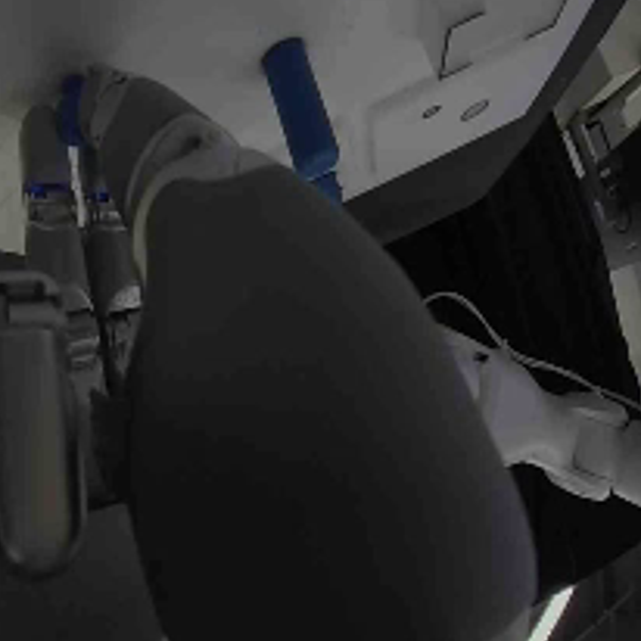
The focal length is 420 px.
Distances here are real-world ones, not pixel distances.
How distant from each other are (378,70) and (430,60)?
2.7cm

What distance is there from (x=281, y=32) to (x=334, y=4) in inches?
0.77

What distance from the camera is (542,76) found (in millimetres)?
300

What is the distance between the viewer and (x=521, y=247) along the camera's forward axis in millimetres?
1422

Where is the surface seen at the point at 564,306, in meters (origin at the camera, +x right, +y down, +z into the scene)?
(0.869, -0.015, 1.406)

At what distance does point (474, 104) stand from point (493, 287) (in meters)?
1.26

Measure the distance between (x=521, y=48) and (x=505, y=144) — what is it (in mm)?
253

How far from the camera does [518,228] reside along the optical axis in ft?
4.66

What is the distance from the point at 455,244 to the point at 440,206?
835 mm

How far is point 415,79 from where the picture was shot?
218 millimetres

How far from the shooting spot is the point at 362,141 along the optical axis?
260mm

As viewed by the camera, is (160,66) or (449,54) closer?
(160,66)

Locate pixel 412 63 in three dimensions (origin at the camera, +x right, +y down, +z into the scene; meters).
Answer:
(0.052, -0.102, 0.201)

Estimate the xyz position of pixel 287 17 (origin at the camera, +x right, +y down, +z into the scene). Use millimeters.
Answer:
(-7, -78, 121)

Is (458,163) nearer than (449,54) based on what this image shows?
No

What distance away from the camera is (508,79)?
26.0cm

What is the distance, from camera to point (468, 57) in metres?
0.18

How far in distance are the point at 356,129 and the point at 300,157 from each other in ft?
0.40

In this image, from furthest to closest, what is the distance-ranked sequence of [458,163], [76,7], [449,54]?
[458,163]
[449,54]
[76,7]

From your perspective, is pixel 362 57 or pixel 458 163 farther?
pixel 458 163

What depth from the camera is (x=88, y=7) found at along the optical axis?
0.08m

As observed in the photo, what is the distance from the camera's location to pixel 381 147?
0.932ft

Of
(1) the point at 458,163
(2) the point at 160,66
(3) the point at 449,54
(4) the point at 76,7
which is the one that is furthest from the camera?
(1) the point at 458,163
